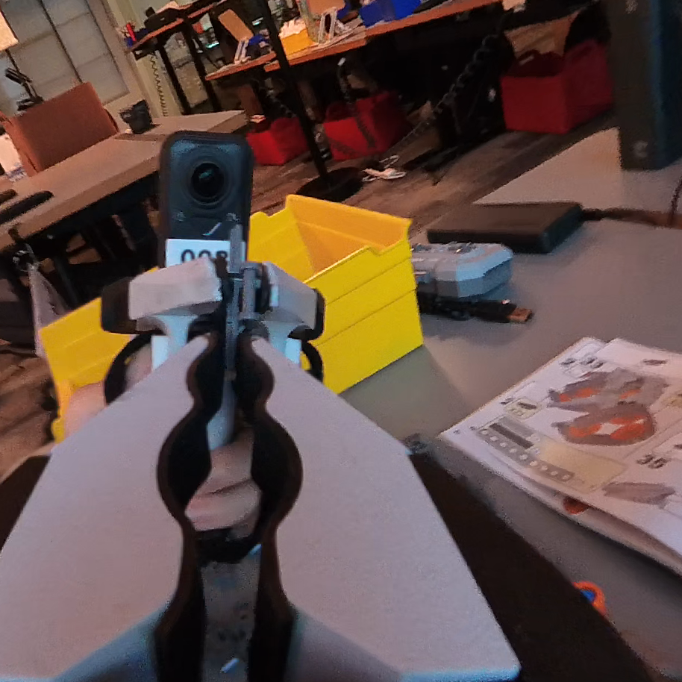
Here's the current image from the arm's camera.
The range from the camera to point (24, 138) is 95.3 inches.
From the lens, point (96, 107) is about 101.5 inches away.
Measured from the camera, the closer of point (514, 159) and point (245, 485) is point (245, 485).
